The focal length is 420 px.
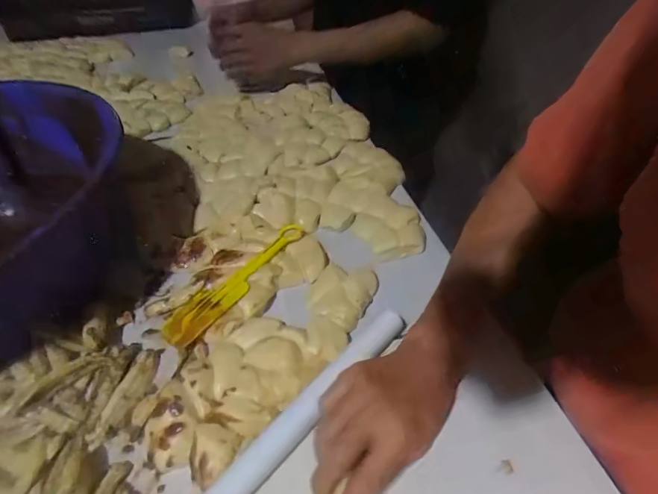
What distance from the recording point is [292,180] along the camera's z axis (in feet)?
1.916

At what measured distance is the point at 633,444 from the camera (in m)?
0.298

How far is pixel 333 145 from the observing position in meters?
0.671

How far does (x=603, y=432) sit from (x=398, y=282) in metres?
0.234

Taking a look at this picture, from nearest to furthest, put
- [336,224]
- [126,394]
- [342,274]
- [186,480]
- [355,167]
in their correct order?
[186,480] < [126,394] < [342,274] < [336,224] < [355,167]

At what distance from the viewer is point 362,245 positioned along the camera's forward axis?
510 mm

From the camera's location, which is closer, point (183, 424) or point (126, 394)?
point (183, 424)

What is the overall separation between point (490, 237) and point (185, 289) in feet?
1.054

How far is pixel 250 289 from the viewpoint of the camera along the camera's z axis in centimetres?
44.8

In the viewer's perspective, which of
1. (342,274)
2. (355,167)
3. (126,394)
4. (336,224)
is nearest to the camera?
(126,394)

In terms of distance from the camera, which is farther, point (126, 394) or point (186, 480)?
point (126, 394)

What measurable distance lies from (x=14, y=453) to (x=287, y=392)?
230 mm

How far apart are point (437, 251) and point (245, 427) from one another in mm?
282

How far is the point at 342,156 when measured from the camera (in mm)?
649

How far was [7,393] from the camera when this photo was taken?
36.9 cm

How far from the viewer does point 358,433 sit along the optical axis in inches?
11.77

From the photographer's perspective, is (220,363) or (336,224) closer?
(220,363)

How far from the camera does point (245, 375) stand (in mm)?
370

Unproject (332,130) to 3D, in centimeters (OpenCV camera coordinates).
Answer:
(0.6, -19.7, 70.8)

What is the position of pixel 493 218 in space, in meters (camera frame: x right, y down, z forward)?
(0.151, -0.026, 0.382)

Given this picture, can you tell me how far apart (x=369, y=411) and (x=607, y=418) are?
180 mm

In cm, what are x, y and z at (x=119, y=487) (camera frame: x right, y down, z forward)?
(-16.7, 19.2, 33.3)

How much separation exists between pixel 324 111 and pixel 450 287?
1.521 feet
